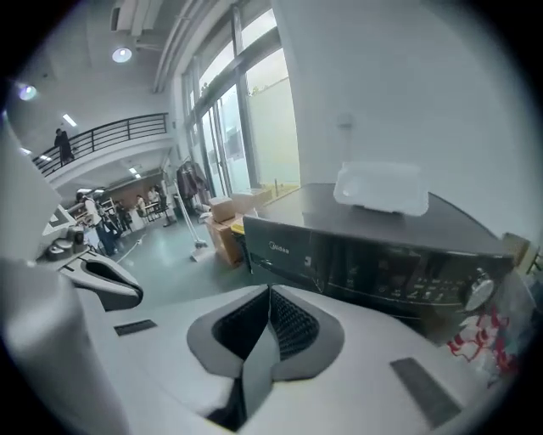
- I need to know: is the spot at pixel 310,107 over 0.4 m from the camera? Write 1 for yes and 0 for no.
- 1
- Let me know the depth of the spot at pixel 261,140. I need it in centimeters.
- 154.8 cm.
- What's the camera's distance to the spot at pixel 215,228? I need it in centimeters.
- 122.8 cm.
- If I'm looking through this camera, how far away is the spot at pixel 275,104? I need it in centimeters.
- 121.1 cm.
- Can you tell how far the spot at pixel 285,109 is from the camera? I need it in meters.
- 1.155 m.
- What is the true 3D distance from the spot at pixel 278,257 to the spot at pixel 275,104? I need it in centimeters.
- 170.1 cm.
